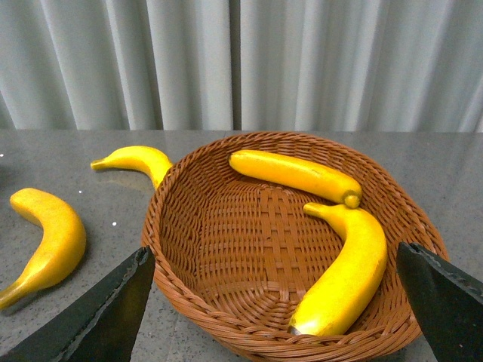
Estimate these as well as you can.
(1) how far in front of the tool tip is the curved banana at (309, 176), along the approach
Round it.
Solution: 10 in
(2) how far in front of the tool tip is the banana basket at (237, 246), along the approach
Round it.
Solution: 6 in
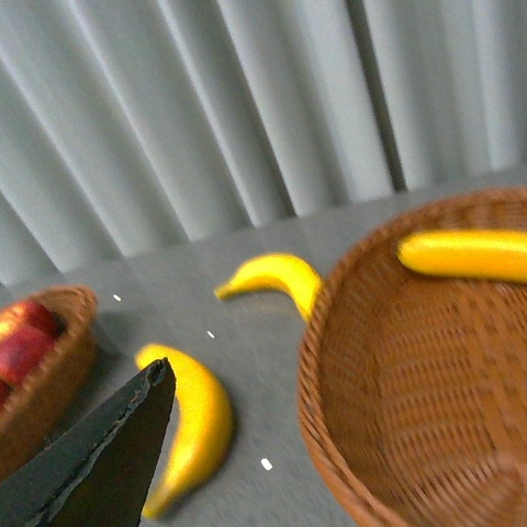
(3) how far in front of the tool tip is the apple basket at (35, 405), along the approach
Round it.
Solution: 7 in
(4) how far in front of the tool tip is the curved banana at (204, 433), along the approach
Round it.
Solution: 5 in
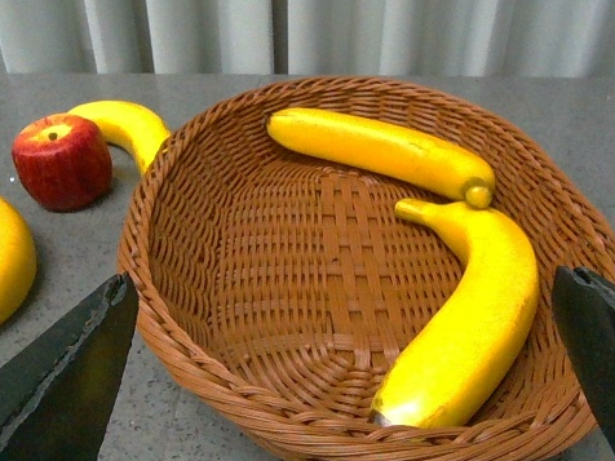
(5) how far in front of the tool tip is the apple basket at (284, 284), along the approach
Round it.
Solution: 6 in
